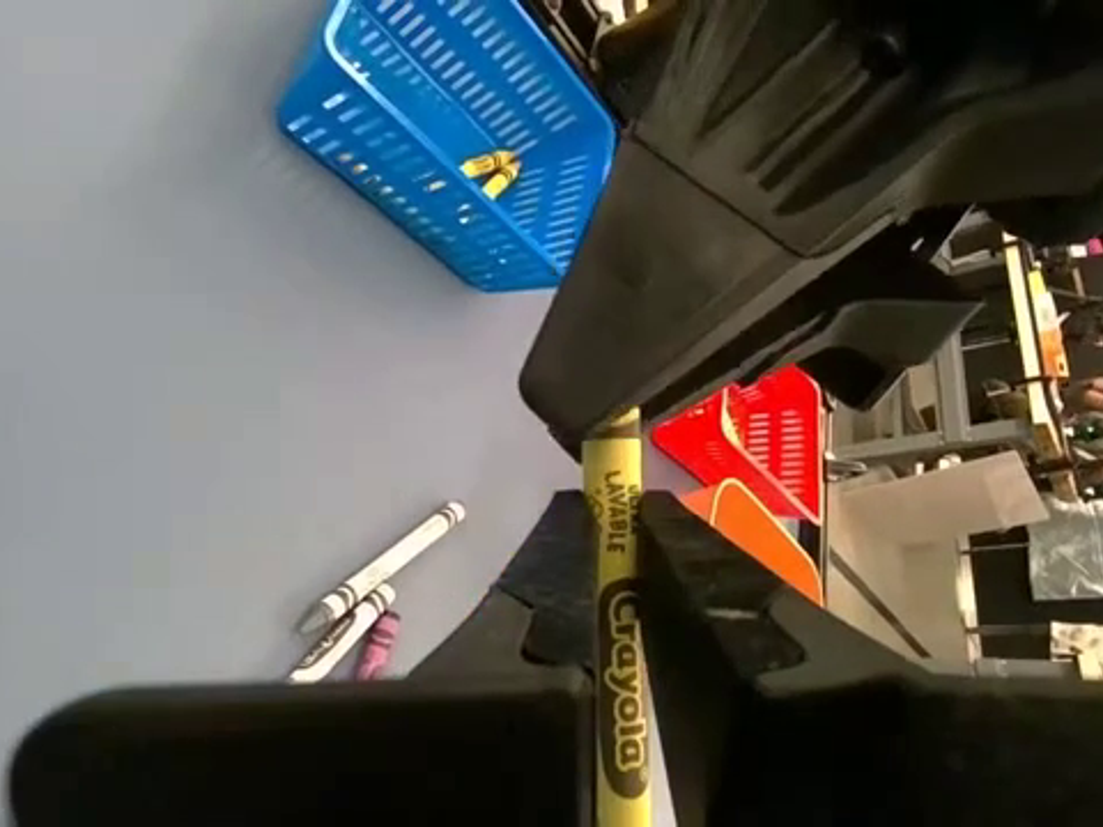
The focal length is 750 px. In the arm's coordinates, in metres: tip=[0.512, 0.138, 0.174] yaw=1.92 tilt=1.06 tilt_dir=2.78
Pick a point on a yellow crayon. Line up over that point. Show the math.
Yellow crayon: at (616, 625)
Where the gripper would land: (115, 611)
Offset right in the picture ≈ -0.006 m, ignoring height (the point only appears right of the landing spot because of the viewpoint)
Offset up in the picture ≈ -0.014 m
Picture right, in the arm's axes = (cos(yaw), sin(yaw)) = (cos(1.92), sin(1.92)) = (-0.342, 0.940)
Picture up, in the arm's axes = (-sin(yaw), cos(yaw)) = (-0.940, -0.342)
Move = offset right × picture right + offset up × picture up = -0.006 × (-0.342, 0.940) + (-0.014) × (-0.940, -0.342) = (0.015, -0.001) m
Goal = tip + move = (0.512, 0.138) + (0.015, -0.001) = (0.527, 0.137) m
Length of the move = √(0.015² + (-0.001)²) = 0.015 m
Lined up before the move (within 0.02 m)? 0.015 < 0.02, so yes
